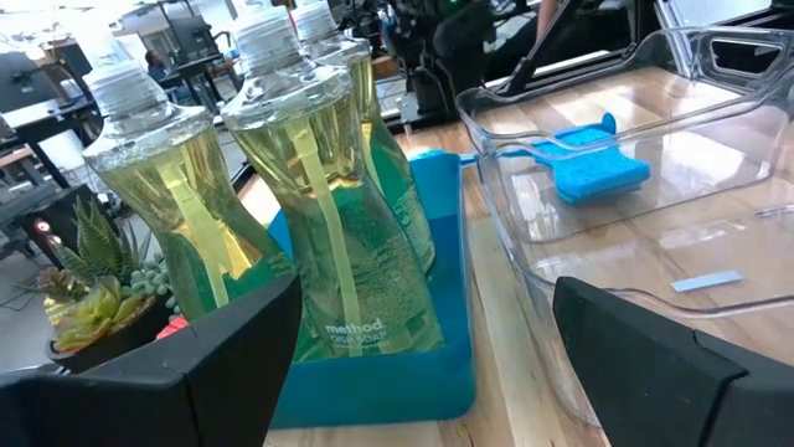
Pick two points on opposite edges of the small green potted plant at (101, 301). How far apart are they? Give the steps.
Actual span: about 12.0 cm
Opposite edges: (66, 366), (135, 240)
Apparent span = sqrt((135 - 66)^2 + (366 - 240)^2) = 144 px
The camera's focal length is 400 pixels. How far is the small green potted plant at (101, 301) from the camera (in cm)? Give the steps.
Depth = focal length * actual span / apparent span = 400 * 12.0 / 144 = 33.3 cm
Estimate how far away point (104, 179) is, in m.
0.193
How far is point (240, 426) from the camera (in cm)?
7.2
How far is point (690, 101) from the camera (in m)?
0.519
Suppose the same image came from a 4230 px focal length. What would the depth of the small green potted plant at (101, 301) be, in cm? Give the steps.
Depth = focal length * actual span / apparent span = 4230 * 12.0 / 144 = 352.5 cm
